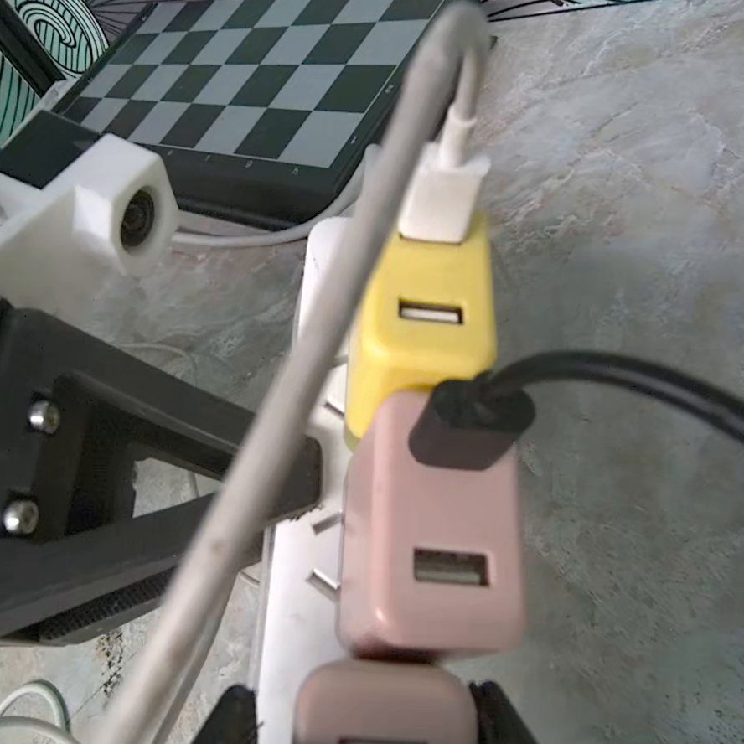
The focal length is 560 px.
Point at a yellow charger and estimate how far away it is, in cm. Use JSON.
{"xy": [426, 319], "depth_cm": 10.0}
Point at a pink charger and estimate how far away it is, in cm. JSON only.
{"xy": [431, 553], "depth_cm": 8.8}
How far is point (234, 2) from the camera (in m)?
0.467
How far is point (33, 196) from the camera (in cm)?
16.7
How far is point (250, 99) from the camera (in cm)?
38.1
